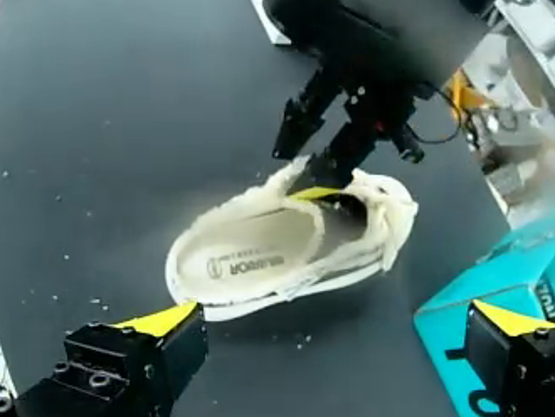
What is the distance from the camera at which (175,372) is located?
91mm

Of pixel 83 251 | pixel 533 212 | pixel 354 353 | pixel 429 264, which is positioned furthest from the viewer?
pixel 533 212

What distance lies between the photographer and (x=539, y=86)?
178.1cm

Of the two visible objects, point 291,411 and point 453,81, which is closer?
point 291,411

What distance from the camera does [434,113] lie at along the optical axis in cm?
53.8

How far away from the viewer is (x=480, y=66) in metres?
2.03

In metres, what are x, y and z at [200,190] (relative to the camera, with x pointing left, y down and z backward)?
(0.074, -0.016, -0.337)

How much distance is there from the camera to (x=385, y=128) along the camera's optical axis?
19.9cm

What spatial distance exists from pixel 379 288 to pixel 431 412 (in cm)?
16.1

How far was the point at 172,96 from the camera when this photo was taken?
364 mm

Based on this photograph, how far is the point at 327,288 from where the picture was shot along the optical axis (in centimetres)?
32.5

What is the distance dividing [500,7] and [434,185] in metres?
2.10

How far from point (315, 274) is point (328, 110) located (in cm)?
24.2

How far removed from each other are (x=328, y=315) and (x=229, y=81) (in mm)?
282

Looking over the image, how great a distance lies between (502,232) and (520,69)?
2.01 meters

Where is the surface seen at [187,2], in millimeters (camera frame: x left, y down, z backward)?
(137, -280, -427)

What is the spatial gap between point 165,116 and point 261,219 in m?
0.16

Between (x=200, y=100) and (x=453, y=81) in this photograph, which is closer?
(x=200, y=100)

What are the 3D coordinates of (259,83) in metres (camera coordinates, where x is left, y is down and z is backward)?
(0.025, -0.152, -0.417)

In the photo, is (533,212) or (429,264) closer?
(429,264)

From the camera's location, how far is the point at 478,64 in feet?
6.69

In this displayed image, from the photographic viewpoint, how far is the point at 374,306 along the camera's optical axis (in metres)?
0.36

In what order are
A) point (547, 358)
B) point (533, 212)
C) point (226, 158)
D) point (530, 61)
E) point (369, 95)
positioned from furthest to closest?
point (530, 61) → point (533, 212) → point (226, 158) → point (369, 95) → point (547, 358)
